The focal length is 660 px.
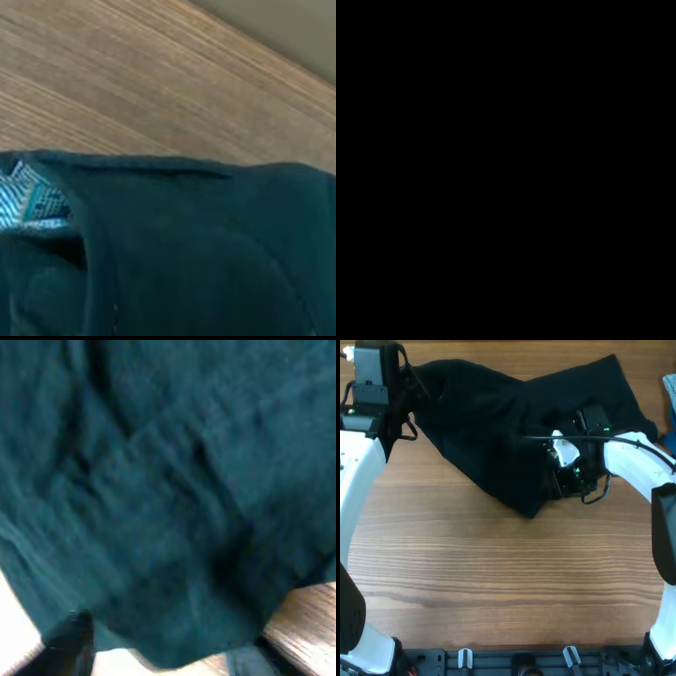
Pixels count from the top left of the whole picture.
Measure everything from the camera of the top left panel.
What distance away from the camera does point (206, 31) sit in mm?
405

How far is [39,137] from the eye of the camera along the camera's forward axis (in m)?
0.33

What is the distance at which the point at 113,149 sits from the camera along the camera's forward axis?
0.35m

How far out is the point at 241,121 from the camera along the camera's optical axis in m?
0.40

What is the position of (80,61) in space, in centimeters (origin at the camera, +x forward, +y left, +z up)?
(35.6, 4.8, 5.8)

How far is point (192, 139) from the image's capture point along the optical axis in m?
0.38

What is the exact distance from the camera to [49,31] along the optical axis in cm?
35.3

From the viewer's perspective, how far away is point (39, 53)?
34.6 cm

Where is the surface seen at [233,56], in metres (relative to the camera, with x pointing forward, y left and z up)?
(0.408, -0.038, 0.068)

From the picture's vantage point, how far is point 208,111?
0.39 meters

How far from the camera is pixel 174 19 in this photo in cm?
39.6

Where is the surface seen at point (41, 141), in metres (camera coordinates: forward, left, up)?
(0.332, 0.065, 0.013)
